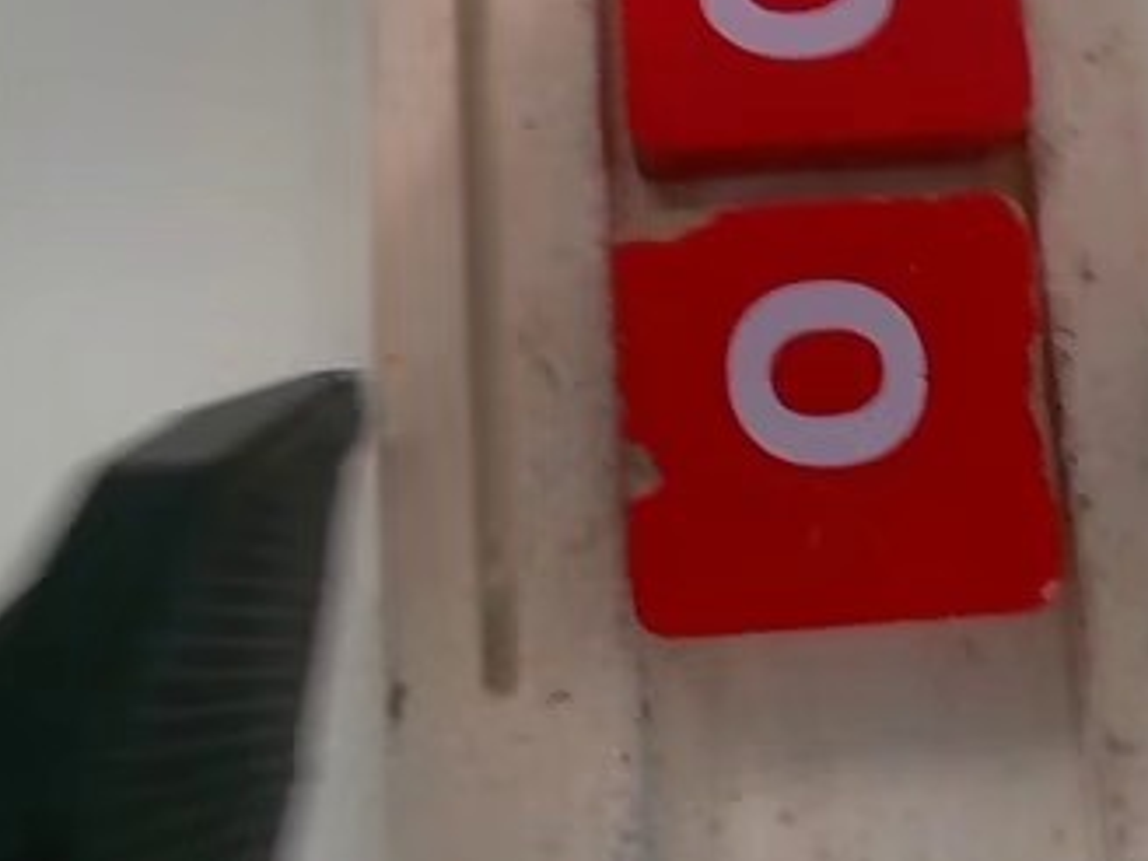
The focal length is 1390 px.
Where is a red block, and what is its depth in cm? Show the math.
Position in the image: (824, 358)
Edges: (819, 203), (851, 625)
Size in pixels = √((851 − 819)² + (625 − 203)²) = 423 px
Actual size ≈ 2.9 cm
Depth = focal length × actual size ÷ size in pixels = 1390 × 2.9 ÷ 423 = 9.5 cm
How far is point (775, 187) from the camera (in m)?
0.102
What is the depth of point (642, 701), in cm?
9.8
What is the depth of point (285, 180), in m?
0.118
